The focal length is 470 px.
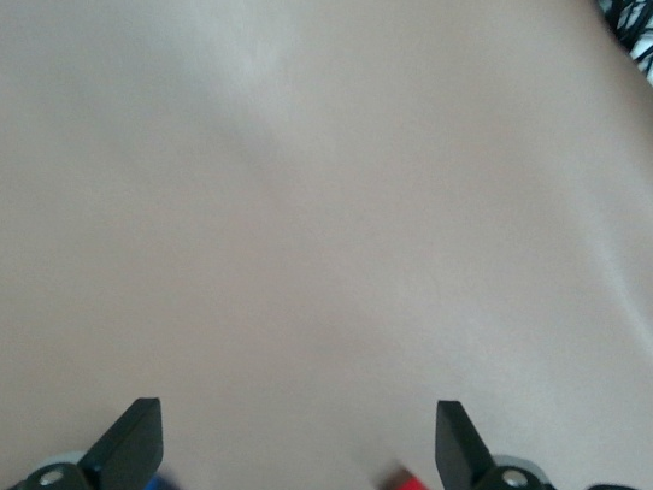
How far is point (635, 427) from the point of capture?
413 millimetres

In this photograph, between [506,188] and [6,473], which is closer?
[506,188]

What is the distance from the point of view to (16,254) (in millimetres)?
422

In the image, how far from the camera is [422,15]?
392 mm

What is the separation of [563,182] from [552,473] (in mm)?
263

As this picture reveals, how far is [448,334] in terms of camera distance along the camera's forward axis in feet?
1.35

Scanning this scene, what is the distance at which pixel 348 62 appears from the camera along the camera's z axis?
0.40 m

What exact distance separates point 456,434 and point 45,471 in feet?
0.33

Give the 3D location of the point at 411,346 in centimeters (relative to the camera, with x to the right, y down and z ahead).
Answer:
(7.6, 9.0, 41.5)

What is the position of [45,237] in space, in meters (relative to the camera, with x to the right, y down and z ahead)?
(-0.254, -0.006, 0.420)

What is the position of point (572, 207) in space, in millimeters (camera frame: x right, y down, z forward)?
(209, -32, 393)

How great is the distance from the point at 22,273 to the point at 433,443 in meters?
0.41

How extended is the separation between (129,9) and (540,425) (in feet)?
1.69

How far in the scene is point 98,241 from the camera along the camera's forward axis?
41.9 cm

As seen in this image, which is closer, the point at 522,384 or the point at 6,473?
the point at 522,384

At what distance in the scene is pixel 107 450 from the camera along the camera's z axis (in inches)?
4.60

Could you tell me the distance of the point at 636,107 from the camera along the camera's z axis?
0.39 meters

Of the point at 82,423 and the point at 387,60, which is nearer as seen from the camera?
the point at 387,60

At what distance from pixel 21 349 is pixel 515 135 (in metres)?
0.48

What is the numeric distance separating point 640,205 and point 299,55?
0.32 m

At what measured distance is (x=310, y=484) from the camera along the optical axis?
42.8 cm
